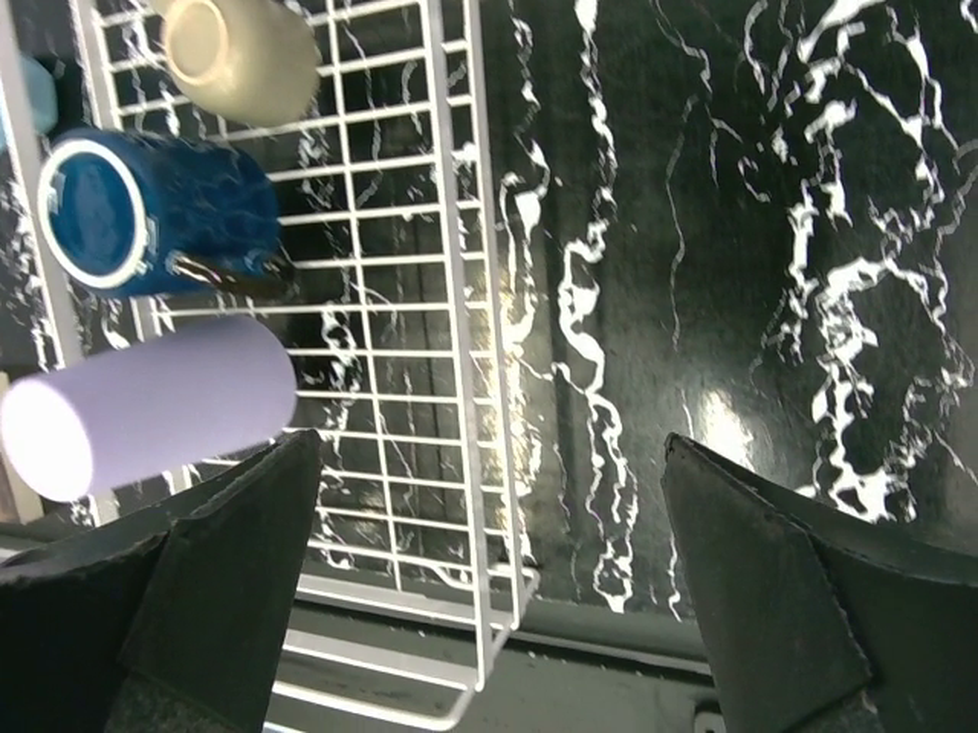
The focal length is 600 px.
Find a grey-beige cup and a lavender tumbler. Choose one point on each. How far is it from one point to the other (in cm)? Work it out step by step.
Grey-beige cup: at (237, 52), depth ≈ 28.5 cm
Lavender tumbler: at (155, 403), depth ≈ 29.4 cm
Difference in the image plane ≈ 17.5 cm
Depth difference = 29.4 − 28.5 = 0.9 cm
Distance = √(difference in the image plane² + depth difference²) = √(17.5² + 0.9²) = 17.5 cm
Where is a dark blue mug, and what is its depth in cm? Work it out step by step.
Location: (155, 214)
Edges: (153, 293), (168, 137)
Size in pixels = √((168 − 153)² + (293 − 137)²) = 157 px
Real size ≈ 8.1 cm
Distance = focal length × real size ÷ size in pixels = 600 × 8.1 ÷ 157 = 31.0 cm
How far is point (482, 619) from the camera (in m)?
0.294
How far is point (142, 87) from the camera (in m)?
0.427
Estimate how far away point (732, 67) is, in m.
0.296
